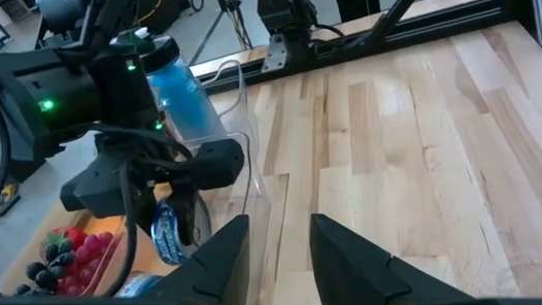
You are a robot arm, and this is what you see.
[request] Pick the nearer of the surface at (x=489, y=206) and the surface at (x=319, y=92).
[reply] The surface at (x=489, y=206) is closest.
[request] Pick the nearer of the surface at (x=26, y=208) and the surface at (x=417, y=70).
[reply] The surface at (x=417, y=70) is closest.
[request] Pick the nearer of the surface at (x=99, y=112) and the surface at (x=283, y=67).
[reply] The surface at (x=99, y=112) is closest.
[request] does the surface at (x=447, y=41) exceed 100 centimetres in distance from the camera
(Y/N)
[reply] N
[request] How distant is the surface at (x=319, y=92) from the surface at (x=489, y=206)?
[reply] Around 33.9 centimetres.
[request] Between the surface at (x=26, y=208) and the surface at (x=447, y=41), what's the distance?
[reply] Close to 293.3 centimetres.
